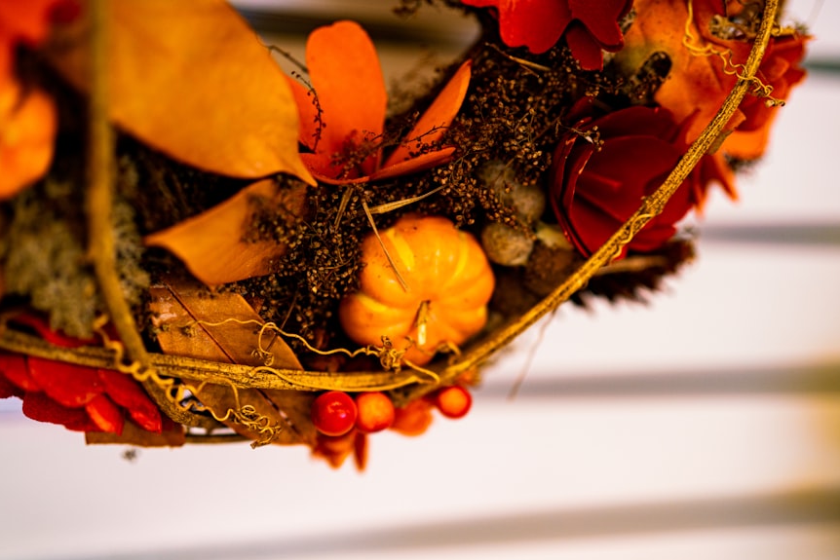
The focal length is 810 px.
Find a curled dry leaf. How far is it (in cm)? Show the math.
Position in the image: (232, 344)
Edge pixels: (166, 287), (310, 445)
Span in pixels = √((310 - 166)² + (445 - 287)²) = 214 px
Real span ≈ 5.4 cm
Distance from the camera = focal length · real span / span in pixels = 810 · 5.4 / 214 = 20.4 cm
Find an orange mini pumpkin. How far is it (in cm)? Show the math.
Position in the image: (419, 287)
Edge pixels: (347, 334), (479, 248)
Span in pixels = √((479 - 347)² + (334 - 248)²) = 158 px
Real span ≈ 4.2 cm
Distance from the camera = focal length · real span / span in pixels = 810 · 4.2 / 158 = 21.5 cm
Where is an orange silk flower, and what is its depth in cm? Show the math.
Position in the image: (362, 112)
Edge pixels: (306, 65), (435, 165)
Span in pixels = √((435 - 306)² + (165 - 65)²) = 163 px
Real span ≈ 4.3 cm
Distance from the camera = focal length · real span / span in pixels = 810 · 4.3 / 163 = 21.4 cm
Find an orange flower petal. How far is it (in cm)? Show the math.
Position in the image: (345, 89)
Edge pixels: (339, 22), (366, 172)
Span in pixels = √((366 - 339)² + (172 - 22)²) = 152 px
Real span ≈ 4.1 cm
Distance from the camera = focal length · real span / span in pixels = 810 · 4.1 / 152 = 21.8 cm
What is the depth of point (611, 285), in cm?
26.7
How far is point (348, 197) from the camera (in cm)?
20.5
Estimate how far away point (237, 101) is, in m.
0.180
